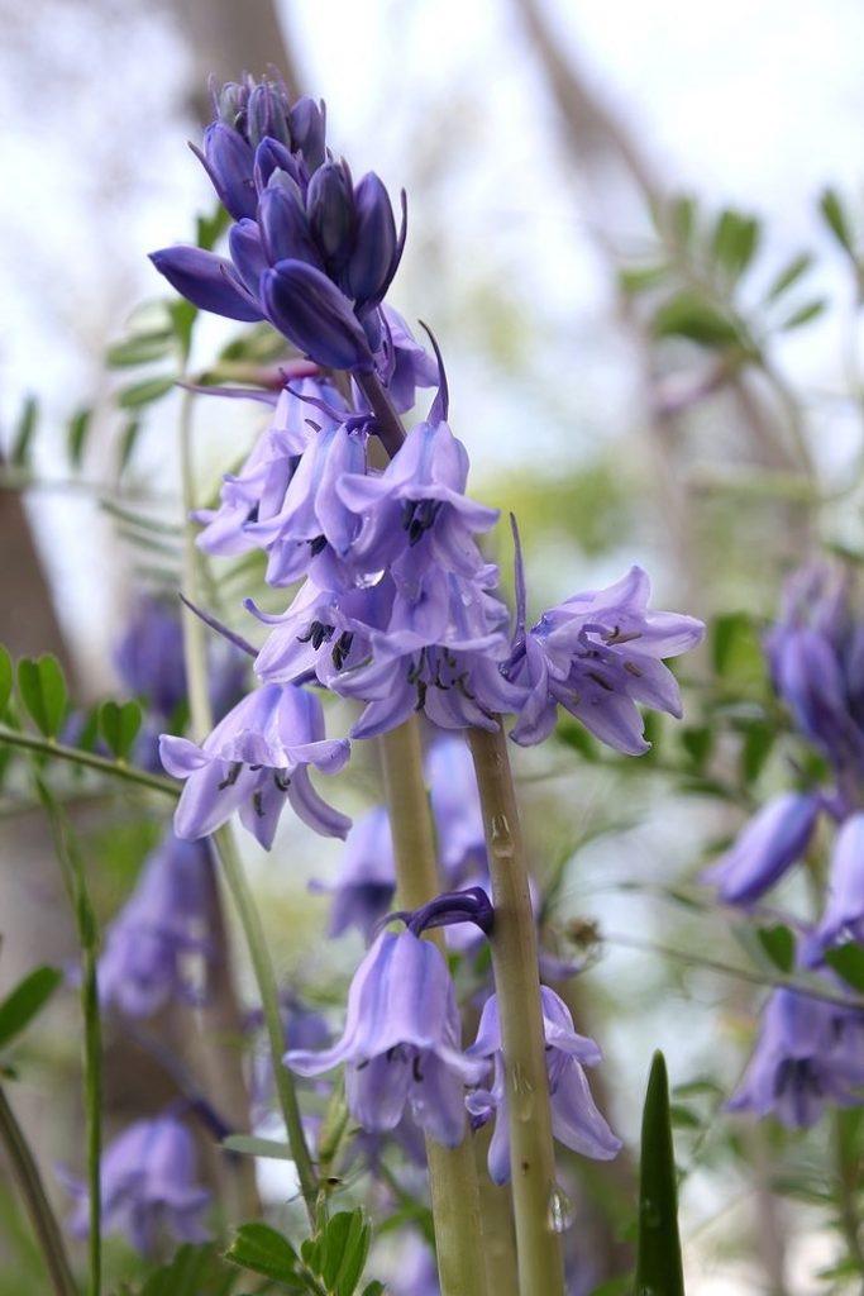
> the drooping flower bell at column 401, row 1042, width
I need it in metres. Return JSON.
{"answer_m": 0.016}
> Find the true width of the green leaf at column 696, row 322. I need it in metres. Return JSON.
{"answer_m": 0.007}
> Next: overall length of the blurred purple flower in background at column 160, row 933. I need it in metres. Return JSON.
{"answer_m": 0.024}
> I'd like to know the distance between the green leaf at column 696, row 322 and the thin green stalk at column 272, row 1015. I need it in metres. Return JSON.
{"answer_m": 0.162}
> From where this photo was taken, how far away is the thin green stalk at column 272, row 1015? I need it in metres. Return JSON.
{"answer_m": 0.191}
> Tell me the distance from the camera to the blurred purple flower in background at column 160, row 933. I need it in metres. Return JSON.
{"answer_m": 0.278}
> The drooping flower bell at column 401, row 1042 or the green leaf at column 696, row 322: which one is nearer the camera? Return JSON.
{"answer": "drooping flower bell"}
